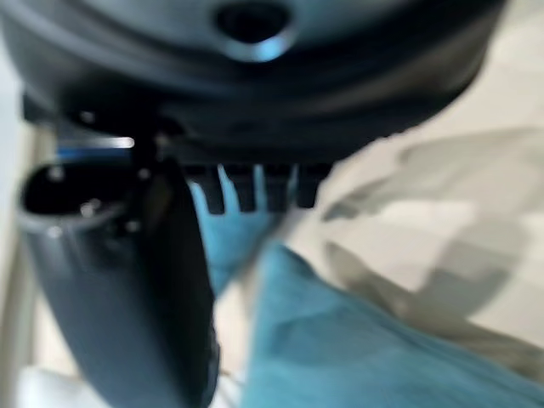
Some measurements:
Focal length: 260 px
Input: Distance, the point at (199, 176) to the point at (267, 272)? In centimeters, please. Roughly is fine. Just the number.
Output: 13
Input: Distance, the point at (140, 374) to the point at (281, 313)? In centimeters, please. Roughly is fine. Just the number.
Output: 12
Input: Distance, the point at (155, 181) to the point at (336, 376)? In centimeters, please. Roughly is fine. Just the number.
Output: 15
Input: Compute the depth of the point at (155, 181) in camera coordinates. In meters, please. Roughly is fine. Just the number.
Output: 0.07
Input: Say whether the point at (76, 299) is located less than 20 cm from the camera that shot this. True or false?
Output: true
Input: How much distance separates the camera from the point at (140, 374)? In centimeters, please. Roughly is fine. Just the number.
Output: 8
